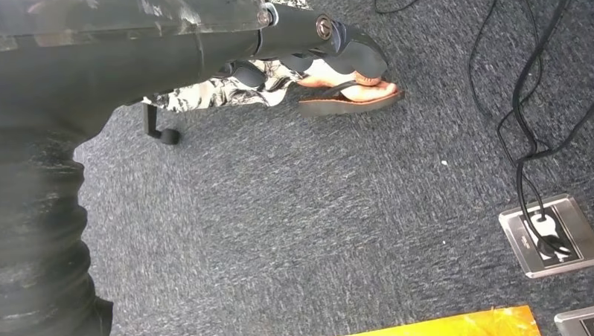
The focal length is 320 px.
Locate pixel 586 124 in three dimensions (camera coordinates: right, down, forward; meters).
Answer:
(0.475, -0.071, 0.511)

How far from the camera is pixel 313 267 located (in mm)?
702

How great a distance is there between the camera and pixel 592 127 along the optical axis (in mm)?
507

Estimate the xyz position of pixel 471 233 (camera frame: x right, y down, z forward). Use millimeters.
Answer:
(313, 118, 569)

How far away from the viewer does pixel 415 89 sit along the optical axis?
64.9 centimetres

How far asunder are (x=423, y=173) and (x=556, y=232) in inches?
8.95

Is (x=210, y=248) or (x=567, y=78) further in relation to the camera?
(x=210, y=248)

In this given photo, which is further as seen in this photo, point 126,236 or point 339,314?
point 126,236

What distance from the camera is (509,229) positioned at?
1.776ft

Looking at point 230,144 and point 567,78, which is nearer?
point 567,78

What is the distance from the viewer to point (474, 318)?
1.803 ft

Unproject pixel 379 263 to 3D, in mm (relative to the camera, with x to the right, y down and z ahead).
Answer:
(165, 190, 637)

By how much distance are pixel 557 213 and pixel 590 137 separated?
0.439 feet

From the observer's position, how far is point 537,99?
0.546 m

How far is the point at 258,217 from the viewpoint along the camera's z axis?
78.7cm

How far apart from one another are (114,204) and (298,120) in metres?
0.721

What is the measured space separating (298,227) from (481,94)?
460 millimetres

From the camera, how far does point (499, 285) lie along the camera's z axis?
1.769 feet

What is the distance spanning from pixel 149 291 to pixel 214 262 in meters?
0.263

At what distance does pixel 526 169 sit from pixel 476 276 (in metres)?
0.206

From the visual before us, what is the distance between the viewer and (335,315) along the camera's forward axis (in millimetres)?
663
